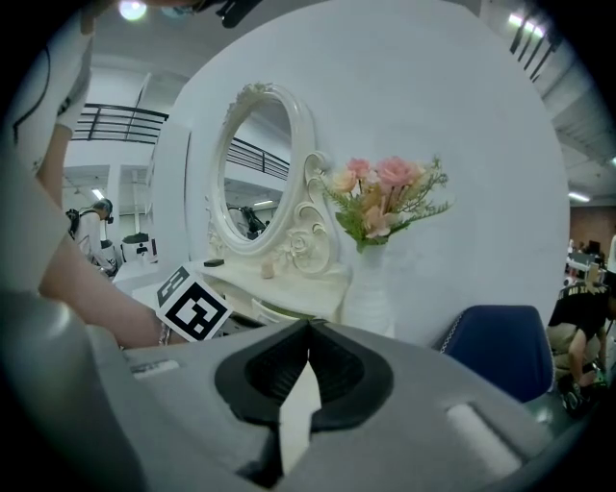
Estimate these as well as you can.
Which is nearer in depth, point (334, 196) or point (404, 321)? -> Point (334, 196)
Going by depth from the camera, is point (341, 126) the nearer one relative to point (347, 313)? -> No
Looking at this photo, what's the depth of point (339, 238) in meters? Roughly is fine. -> 0.37 m
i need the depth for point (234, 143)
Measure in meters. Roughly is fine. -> 0.57 m
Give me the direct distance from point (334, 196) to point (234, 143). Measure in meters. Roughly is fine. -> 0.68 m
